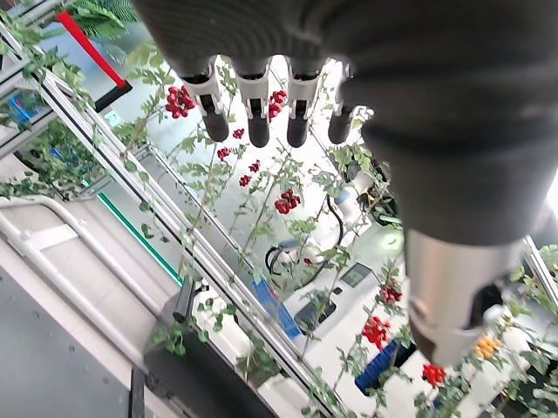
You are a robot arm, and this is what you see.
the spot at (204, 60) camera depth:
4 inches
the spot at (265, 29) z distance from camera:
3 inches
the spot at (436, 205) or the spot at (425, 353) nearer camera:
The spot at (436, 205)
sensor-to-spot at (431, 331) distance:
5 inches
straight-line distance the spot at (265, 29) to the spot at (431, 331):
5 inches
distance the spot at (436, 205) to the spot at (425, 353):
3 inches
